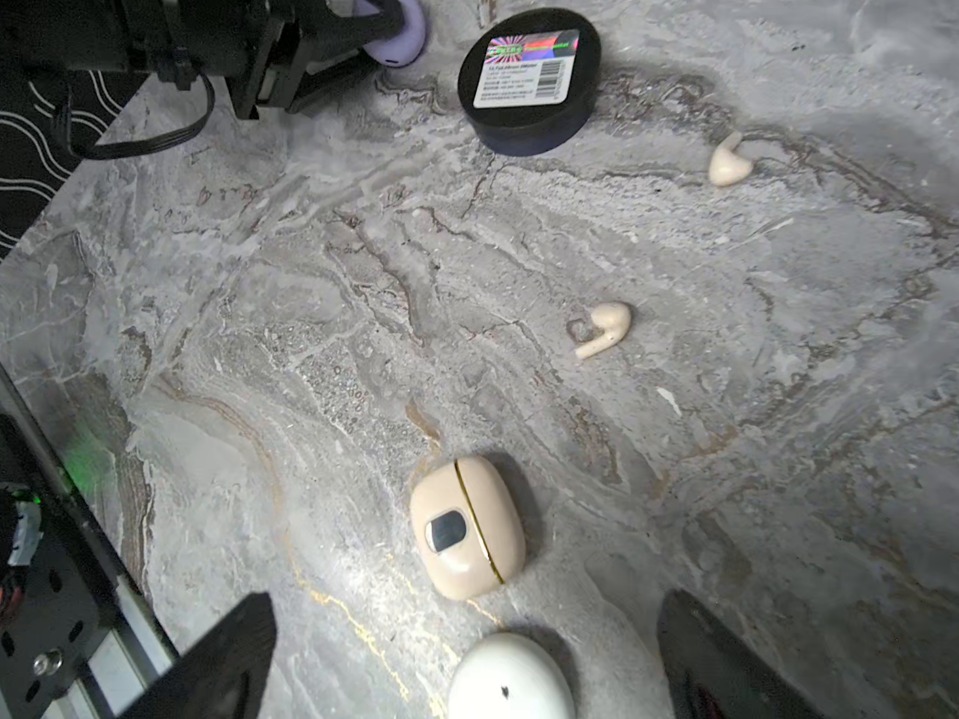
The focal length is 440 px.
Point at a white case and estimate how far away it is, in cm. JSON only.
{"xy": [510, 700], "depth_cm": 16.3}
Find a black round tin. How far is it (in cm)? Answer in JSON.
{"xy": [530, 78], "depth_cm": 24.8}
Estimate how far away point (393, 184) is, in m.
0.28
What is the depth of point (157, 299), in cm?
31.6
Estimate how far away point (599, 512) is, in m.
0.19
